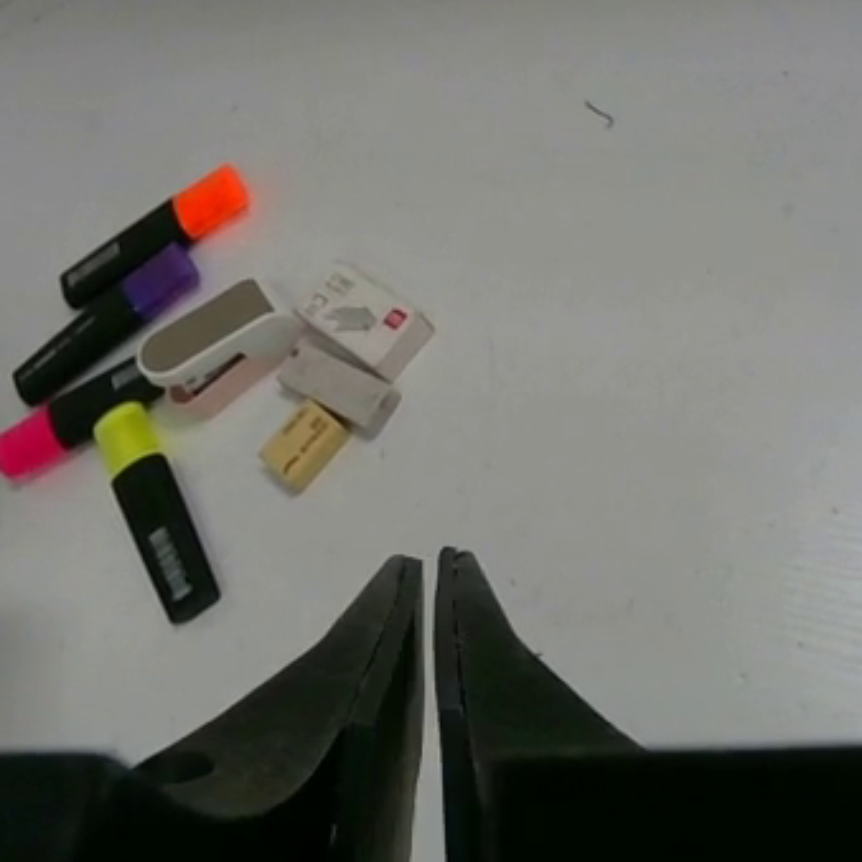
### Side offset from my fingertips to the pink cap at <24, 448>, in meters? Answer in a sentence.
Laterally, the pink cap at <24, 448> lies away from the gripper tips by 0.197 meters to the left.

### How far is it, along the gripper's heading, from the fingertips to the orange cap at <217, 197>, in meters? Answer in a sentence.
Depth-wise, along the approach, the orange cap at <217, 197> lies in front of the fingers by 0.315 meters.

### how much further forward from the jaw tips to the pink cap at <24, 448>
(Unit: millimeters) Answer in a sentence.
The approach depth from the fingertips to the pink cap at <24, 448> is about 212 millimeters.

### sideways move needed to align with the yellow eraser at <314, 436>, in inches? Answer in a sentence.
To be in line with the yellow eraser at <314, 436>, the fingertips should slide 2.2 inches to the left.

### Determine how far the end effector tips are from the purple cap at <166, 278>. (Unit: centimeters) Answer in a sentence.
Measured at the fingertips, my distance to the purple cap at <166, 278> is 36.0 centimeters.

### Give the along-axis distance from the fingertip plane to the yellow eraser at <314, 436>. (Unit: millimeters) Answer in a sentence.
The yellow eraser at <314, 436> lies ahead of the gripper tips, along the gripper axis, by 184 millimeters.

